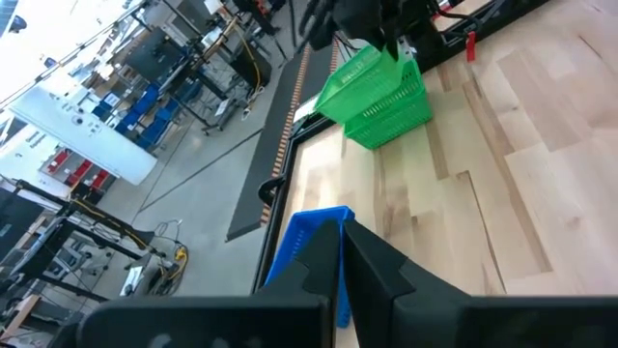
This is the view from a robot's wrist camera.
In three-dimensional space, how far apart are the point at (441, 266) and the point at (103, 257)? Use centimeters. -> 432.4 cm
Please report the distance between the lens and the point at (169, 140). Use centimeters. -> 561.5 cm
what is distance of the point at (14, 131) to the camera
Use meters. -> 4.341 m
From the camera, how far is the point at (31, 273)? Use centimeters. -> 253.6 cm
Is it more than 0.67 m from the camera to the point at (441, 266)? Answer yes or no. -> no
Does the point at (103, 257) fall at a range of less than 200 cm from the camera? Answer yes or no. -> no
